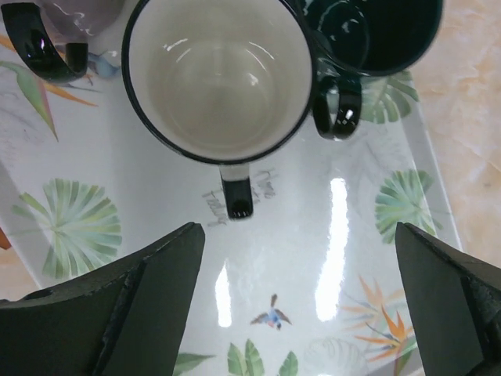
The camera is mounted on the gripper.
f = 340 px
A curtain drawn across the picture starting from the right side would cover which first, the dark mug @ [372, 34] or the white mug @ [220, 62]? The dark mug
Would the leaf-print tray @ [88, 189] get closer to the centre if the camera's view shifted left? Yes
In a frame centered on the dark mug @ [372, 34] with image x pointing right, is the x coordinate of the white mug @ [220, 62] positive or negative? Negative
